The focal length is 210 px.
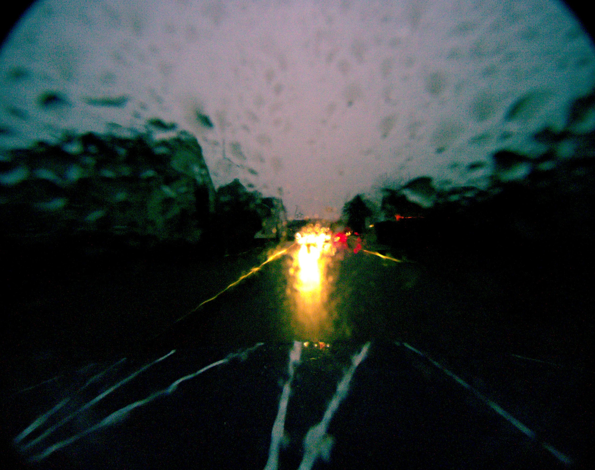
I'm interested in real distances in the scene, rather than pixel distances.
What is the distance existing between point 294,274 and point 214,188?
15.5 m

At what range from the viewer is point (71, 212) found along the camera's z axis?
13.1 m

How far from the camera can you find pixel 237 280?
8.08m

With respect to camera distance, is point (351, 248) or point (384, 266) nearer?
point (384, 266)

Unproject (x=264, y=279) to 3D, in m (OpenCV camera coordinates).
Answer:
(-1.37, 1.66, 8.32)

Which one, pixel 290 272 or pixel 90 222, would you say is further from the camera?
pixel 90 222

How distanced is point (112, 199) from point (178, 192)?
3.99 meters

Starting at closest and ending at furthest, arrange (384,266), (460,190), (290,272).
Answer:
1. (290,272)
2. (384,266)
3. (460,190)

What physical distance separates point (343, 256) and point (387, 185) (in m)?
21.4

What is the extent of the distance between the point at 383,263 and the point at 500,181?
7859 millimetres

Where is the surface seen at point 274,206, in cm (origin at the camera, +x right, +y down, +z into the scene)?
(-561, -729, 4935)

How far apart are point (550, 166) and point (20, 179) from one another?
31321 mm

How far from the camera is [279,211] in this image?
51.1 meters

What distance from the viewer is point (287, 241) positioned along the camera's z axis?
37942 millimetres

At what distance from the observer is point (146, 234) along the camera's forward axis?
507 inches

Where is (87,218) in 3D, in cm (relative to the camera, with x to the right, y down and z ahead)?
(-1321, -118, 1308)

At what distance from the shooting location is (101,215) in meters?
13.0

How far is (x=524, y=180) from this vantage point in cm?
1040

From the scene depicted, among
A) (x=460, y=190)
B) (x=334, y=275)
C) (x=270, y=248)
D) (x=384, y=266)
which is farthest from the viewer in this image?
(x=460, y=190)

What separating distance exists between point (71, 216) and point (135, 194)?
14.4 ft

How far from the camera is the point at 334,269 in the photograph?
10.2m

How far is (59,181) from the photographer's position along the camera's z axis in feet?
42.6

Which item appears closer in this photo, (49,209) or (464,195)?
(49,209)
